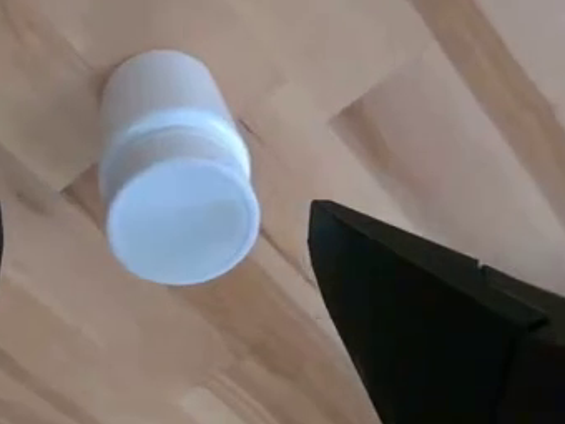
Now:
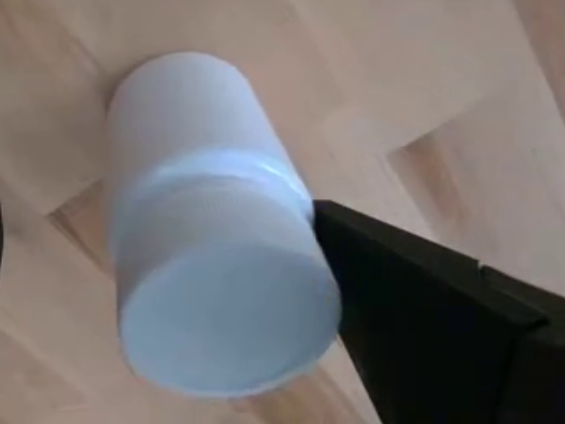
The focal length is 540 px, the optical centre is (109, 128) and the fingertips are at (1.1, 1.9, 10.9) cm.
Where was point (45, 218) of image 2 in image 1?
[59, 194]
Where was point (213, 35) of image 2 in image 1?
[174, 34]
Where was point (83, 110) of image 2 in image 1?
[80, 102]
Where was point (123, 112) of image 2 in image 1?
[111, 101]
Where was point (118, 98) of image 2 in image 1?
[107, 91]
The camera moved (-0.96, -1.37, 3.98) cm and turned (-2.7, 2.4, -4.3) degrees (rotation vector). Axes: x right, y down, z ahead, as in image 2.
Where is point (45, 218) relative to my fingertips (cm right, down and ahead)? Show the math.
Same point in image 1: (59, 194)
Lens distortion: small
With the camera's turn undone = (59, 194) rotated by (2.7, -2.4, 4.3) degrees = (33, 164)
Parallax in y = 164 - 218 = -54 px
Pixels from centre = 164 - 128 = 36 px
Depth = (focal length × move down - pixels from centre × move ahead) / parallax = (540 × (-1.37) - 36 × 3.98) / (-54) = (-739.8 - 143.28) / (-54) = -883.08 / (-54) = 16.4 cm
Right of the camera = (x - centre x) × depth / focal length = (45 - 109) × 16.4 / 540 = -1.9 cm
Down from the camera = (y - centre y) × depth / focal length = (218 - 128) × 16.4 / 540 = 2.7 cm
Offset = (right, down, depth) - fingertips = (-1.9, 2.7, 16.4) - (1.1, 1.9, 10.9) = (-3.0, 0.8, 5.5) cm
Between the fingers? no
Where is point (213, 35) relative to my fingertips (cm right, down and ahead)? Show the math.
Same point in image 1: (174, 34)
Lens distortion: small
With the camera's turn undone = (174, 34) rotated by (2.7, -2.4, 4.3) degrees = (160, 12)
Parallax in x = 160 - 213 = -53 px
Pixels from centre = 160 - 109 = 51 px
Depth = (focal length × move right - pixels from centre × move ahead) / parallax = (540 × (-0.96) - 51 × 3.98) / (-53) = (-518.4 - 202.98) / (-53) = -721.38 / (-53) = 13.6 cm
Right of the camera = (x - centre x) × depth / focal length = (213 - 109) × 13.6 / 540 = 2.6 cm
Down from the camera = (y - centre y) × depth / focal length = (35 - 128) × 13.6 / 540 = -2.3 cm
Offset = (right, down, depth) - fingertips = (2.6, -2.3, 13.6) - (1.1, 1.9, 10.9) = (1.5, -4.2, 2.7) cm
Between the fingers? no
